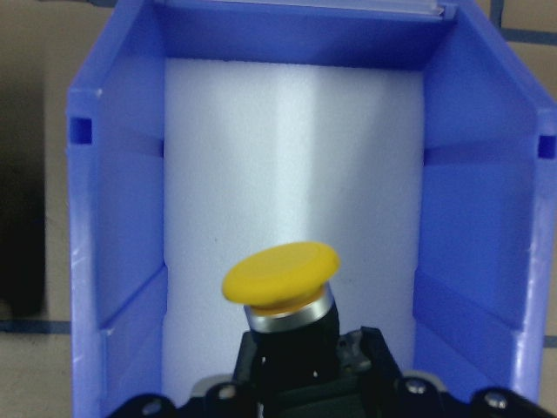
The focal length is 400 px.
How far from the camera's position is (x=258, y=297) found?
13.6 cm

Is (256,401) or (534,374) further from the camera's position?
(534,374)

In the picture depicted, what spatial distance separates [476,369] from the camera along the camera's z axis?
0.689 ft

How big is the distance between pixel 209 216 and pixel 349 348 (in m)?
0.153

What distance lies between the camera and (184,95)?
263mm

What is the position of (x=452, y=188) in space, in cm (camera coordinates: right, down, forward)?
(10.1, -1.2, 23.8)

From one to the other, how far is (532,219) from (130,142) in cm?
18.5

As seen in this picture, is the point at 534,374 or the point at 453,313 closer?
the point at 534,374

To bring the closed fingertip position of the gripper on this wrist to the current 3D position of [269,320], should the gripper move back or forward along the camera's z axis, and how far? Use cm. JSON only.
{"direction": "back", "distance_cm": 2.4}

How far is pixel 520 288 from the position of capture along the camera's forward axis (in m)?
0.179

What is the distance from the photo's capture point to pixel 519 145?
180mm

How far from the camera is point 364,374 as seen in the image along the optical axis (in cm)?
13.0

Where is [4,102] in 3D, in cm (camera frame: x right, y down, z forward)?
(-19.6, -7.6, 28.6)

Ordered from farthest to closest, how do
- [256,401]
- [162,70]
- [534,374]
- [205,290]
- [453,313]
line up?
[205,290] → [162,70] → [453,313] → [534,374] → [256,401]

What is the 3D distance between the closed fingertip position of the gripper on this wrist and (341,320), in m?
0.125

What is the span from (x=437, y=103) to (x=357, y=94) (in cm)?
5.1

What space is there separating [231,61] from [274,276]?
6.94 inches

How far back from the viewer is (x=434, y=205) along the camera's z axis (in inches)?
10.18

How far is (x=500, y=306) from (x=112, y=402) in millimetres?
182

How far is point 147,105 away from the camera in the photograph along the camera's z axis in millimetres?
223

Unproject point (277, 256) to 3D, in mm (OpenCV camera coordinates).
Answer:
(-1, 18, 154)

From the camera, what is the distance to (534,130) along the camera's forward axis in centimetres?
17.0

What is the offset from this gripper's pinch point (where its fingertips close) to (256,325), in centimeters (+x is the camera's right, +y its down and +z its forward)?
(-2.0, -1.8, -2.2)

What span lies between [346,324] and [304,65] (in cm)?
17.8

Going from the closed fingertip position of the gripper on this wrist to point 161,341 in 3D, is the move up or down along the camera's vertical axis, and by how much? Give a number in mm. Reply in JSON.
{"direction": "down", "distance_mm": 31}

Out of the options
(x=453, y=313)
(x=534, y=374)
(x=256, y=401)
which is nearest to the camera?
(x=256, y=401)

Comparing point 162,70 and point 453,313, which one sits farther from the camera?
point 162,70
